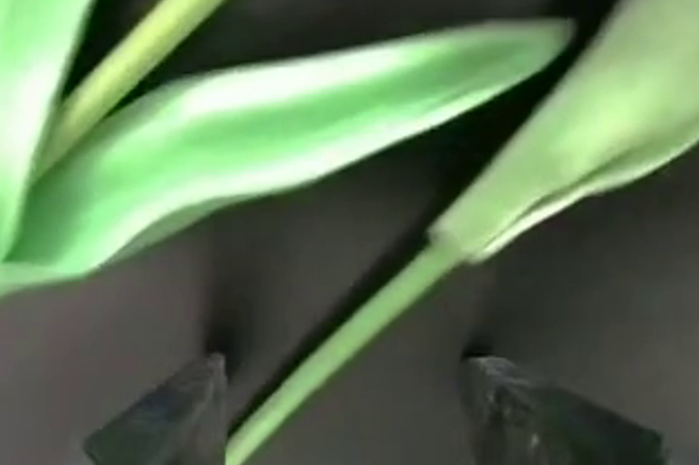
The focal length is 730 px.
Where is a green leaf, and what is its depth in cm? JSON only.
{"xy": [244, 133], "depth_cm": 8.8}
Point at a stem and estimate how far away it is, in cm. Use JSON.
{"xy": [438, 260], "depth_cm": 9.6}
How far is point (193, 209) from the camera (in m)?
0.09
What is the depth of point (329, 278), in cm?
10.2
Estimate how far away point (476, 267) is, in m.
0.10
